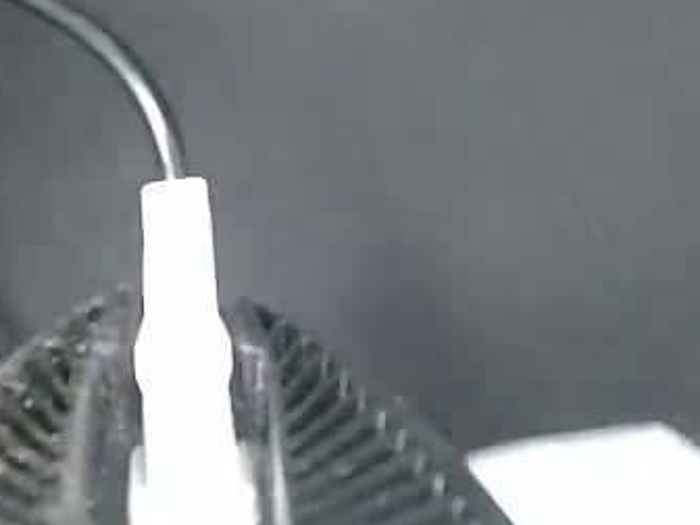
Operator: For the log: distance between the white two-prong plug at (178, 236) and pixel (686, 59)? Answer in mm.
Robot: It comes to 130mm.
Operator: Which is further into the scene, the white two-prong plug at (178, 236) or pixel (686, 59)?
Robot: Pixel (686, 59), I'd say.
Operator: which one is more distant pixel (278, 348) or pixel (498, 405)
Robot: Pixel (498, 405) is further away.
Operator: Please estimate how far pixel (498, 405) lies from pixel (632, 221). Answer in mm.
Robot: Straight line: 49mm.
Operator: In this picture, how far from the camera is pixel (355, 213)? Answer in mm.
Robot: It's 199mm away.
Operator: From the camera, how far is pixel (621, 253)? Answer in mm.
Robot: I'd estimate 214mm.
